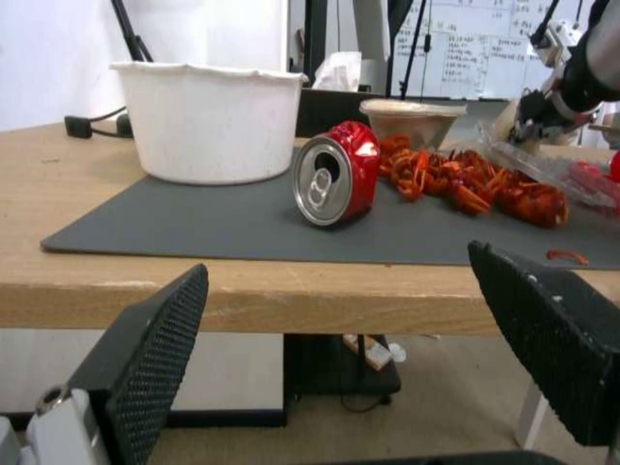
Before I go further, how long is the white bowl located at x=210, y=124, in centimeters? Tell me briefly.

About 18.2 cm.

